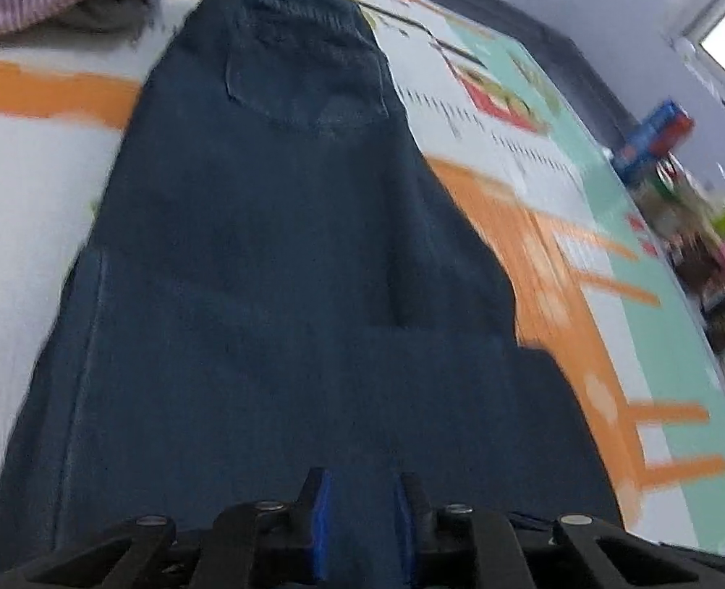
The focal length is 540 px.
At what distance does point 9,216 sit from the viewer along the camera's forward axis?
0.861 ft

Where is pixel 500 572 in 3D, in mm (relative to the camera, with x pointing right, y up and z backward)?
(20, -39, -69)

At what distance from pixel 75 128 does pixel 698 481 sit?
0.59 meters

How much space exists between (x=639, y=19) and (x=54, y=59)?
1875 millimetres

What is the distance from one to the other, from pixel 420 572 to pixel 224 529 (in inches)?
1.38

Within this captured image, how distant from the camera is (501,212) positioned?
19.96 inches

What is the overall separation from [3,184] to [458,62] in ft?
2.08

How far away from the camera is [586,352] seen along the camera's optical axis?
44.3 cm

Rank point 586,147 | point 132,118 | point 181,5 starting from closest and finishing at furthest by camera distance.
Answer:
point 132,118, point 181,5, point 586,147

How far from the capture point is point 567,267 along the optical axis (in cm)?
51.4

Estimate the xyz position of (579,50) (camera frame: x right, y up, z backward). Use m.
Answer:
(0.795, 0.928, -1.791)

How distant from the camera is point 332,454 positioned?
24.3 centimetres

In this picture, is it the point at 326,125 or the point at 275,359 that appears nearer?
the point at 275,359

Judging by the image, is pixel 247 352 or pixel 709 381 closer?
pixel 247 352

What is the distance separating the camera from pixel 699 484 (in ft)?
1.37

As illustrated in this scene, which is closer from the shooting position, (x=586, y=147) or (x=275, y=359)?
(x=275, y=359)

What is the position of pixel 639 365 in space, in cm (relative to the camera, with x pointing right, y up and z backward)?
(26.7, -6.4, -47.7)

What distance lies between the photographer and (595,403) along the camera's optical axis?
0.41m

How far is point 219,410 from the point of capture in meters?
0.23

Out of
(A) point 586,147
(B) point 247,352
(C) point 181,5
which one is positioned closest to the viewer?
(B) point 247,352

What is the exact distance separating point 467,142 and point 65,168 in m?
0.41

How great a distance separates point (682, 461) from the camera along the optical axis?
1.393 feet

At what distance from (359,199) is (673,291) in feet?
1.56
